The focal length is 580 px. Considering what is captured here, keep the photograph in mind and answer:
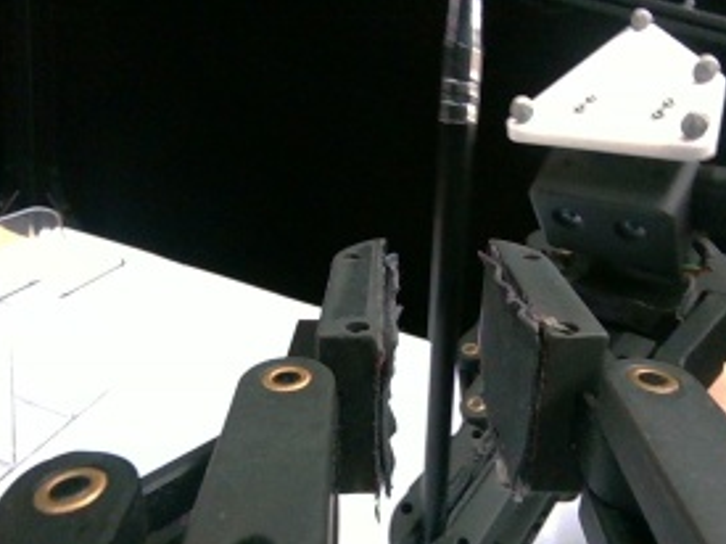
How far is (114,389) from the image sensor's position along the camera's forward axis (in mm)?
359

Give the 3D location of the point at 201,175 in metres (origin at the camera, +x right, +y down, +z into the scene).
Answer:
(-0.319, -0.192, 1.149)

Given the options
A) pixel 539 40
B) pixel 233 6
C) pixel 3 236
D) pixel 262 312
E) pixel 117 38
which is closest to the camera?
pixel 3 236

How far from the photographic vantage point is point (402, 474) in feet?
1.134

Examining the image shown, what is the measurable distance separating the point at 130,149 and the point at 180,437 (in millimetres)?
994

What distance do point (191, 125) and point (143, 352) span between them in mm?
822

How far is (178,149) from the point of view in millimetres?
1151

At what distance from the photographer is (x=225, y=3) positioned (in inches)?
41.16

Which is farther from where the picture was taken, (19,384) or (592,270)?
(19,384)

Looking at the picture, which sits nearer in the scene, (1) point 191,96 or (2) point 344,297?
(2) point 344,297

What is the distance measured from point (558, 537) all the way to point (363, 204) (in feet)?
2.540

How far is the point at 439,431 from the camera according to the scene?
0.135 metres

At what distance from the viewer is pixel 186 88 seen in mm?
1109

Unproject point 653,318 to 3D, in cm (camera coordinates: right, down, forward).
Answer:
(8.6, 1.4, 16.7)

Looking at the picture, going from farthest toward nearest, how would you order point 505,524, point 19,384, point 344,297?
1. point 19,384
2. point 505,524
3. point 344,297

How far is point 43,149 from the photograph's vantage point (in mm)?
1254

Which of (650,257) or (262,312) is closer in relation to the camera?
(650,257)

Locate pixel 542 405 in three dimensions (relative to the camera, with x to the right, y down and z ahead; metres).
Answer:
(0.025, 0.018, 0.078)

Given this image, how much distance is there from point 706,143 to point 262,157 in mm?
999

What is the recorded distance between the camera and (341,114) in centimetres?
101.6

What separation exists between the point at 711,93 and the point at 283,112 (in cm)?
96.1

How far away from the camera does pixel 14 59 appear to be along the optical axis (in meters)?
1.170

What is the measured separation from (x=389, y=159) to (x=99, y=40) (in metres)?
0.641
